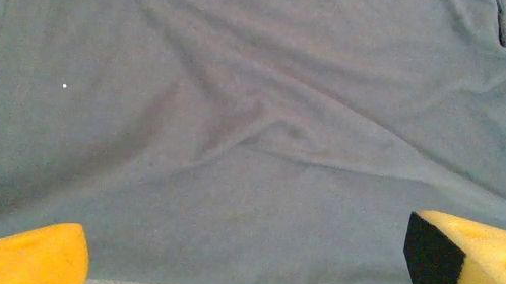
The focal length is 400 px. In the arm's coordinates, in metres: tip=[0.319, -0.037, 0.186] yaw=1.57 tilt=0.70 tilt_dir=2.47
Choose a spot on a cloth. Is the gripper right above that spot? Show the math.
Cloth: pixel (243, 58)
Going straight down, the gripper lands at: (119, 162)
Gap right in the image ≈ 0.087 m
Gap up in the image ≈ 0.069 m
Image right, in the arm's axes = (cos(yaw), sin(yaw)) = (cos(1.57), sin(1.57)) = (0.001, 1.000)
Image up, in the arm's axes = (-sin(yaw), cos(yaw)) = (-1.000, 0.001)
Move = gap right × image right + gap up × image up = 0.087 × (0.001, 1.000) + 0.069 × (-1.000, 0.001) = (-0.069, 0.087) m
Target = tip + move = (0.319, -0.037) + (-0.069, 0.087) = (0.250, 0.050) m
Distance to move = √((-0.069)² + 0.087²) = 0.111 m
Lined up (within 0.02 m)? 0.111 ≥ 0.02, so no
